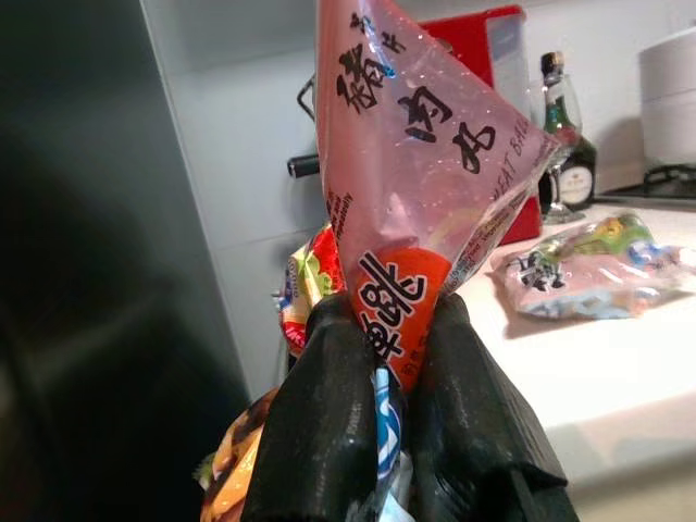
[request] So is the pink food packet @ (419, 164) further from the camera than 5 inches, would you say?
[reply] No.
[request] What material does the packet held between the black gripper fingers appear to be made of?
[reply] Thin, translucent plastic
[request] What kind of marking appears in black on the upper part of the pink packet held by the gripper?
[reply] Large Chinese characters
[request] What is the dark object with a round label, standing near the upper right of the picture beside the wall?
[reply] A glass bottle
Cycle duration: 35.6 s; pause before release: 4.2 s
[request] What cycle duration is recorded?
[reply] The recorded cycle duration is 35.6 s.
